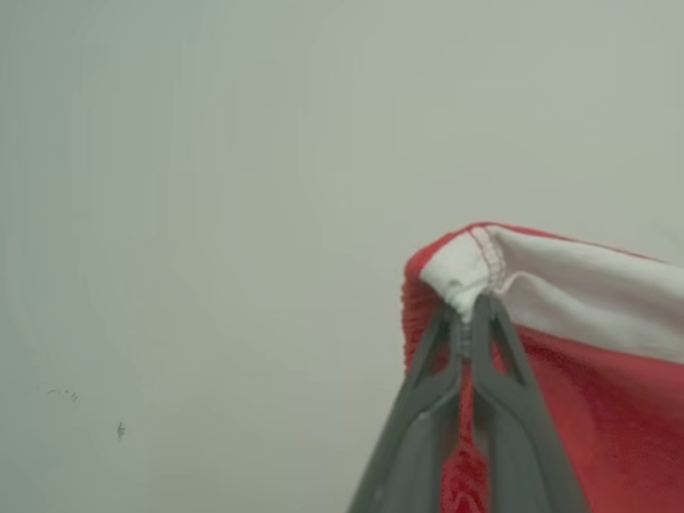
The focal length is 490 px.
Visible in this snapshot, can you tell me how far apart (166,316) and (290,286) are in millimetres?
84

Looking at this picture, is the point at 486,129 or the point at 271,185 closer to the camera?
the point at 271,185

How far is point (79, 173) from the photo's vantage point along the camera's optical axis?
0.353 meters

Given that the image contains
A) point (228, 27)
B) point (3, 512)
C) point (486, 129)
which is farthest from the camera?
point (486, 129)

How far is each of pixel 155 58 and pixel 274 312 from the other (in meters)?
0.187

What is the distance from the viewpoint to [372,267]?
16.10 inches

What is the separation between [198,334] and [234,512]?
0.137 metres

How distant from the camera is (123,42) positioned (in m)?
0.362

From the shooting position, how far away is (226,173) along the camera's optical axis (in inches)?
14.87

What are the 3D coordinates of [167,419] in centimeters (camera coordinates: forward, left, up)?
(36.7, 11.9, -11.5)

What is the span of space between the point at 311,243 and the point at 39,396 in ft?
0.657

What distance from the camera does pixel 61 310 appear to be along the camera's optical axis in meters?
0.352

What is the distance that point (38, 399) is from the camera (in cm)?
34.8

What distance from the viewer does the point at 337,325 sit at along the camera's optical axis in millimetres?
395

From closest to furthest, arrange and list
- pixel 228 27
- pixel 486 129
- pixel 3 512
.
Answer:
pixel 3 512 → pixel 228 27 → pixel 486 129

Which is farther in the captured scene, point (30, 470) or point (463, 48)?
point (463, 48)

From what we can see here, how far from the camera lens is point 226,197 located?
37.6cm

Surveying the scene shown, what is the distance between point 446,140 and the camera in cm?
46.2

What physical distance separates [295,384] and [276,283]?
0.258ft

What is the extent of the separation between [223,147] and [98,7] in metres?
0.113

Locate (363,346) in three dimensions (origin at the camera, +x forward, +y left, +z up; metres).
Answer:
(0.399, -0.017, -0.073)

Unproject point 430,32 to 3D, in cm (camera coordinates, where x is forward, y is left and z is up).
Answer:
(46.2, -8.2, 20.6)
